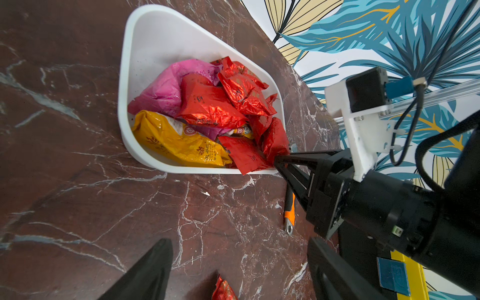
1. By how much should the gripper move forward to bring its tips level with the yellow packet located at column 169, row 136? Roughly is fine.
9 centimetres.
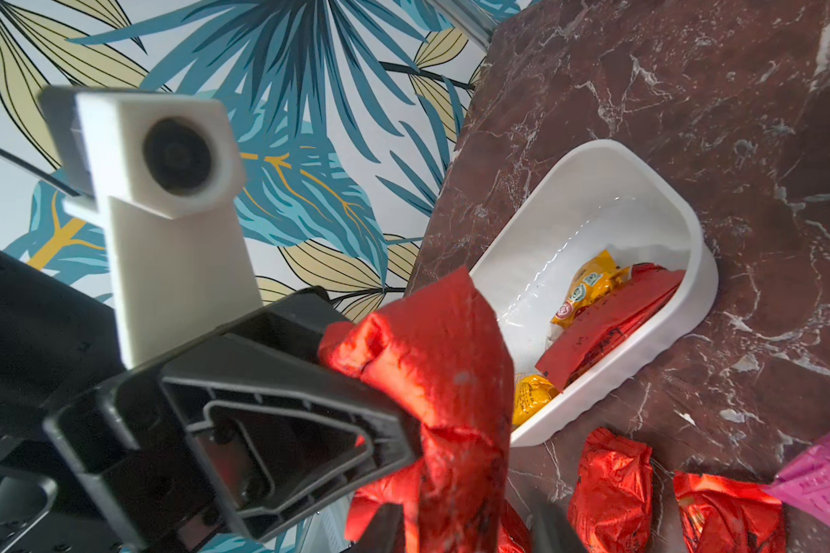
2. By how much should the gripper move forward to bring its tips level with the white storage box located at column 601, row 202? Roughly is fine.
29 centimetres.
